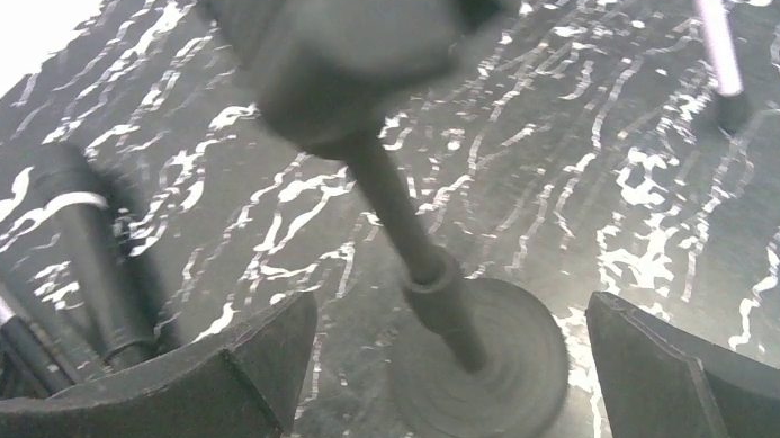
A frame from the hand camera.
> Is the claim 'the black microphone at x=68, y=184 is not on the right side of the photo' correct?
yes
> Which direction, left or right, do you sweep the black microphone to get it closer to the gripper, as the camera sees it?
right
